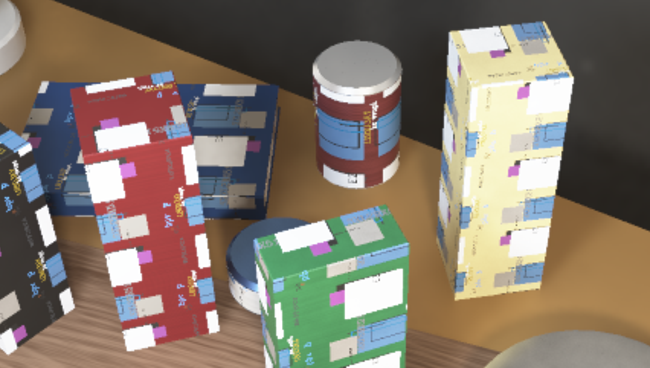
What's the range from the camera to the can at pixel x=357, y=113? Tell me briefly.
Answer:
I'd estimate 93.3 centimeters.
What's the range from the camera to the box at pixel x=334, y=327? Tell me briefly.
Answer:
I'd estimate 71.4 centimeters.
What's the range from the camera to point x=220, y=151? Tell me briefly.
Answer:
I'd estimate 99.5 centimeters.
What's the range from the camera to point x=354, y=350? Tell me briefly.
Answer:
I'd estimate 73.6 centimeters.
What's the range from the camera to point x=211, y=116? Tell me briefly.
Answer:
I'd estimate 103.1 centimeters.
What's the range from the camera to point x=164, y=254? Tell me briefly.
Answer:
I'd estimate 80.7 centimeters.
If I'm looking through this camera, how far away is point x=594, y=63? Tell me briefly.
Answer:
Roughly 115.0 centimeters.
